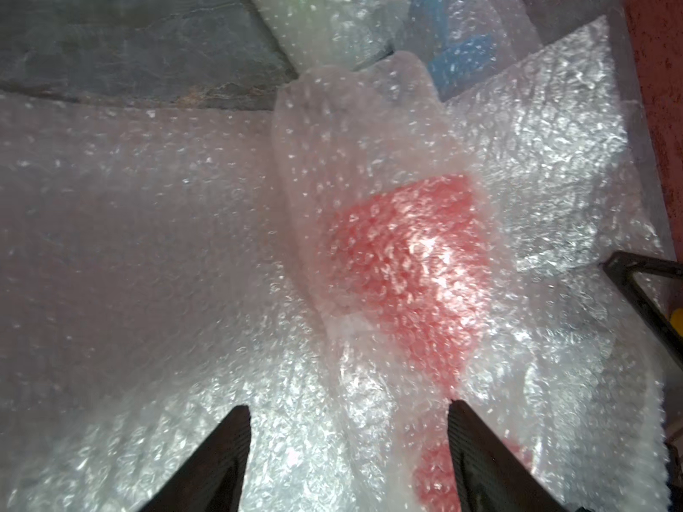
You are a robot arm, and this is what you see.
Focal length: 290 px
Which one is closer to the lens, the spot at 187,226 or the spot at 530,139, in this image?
The spot at 187,226
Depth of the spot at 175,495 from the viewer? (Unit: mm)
62 mm
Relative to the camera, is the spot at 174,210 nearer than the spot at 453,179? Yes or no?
No
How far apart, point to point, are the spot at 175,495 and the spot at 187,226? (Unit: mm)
123 mm
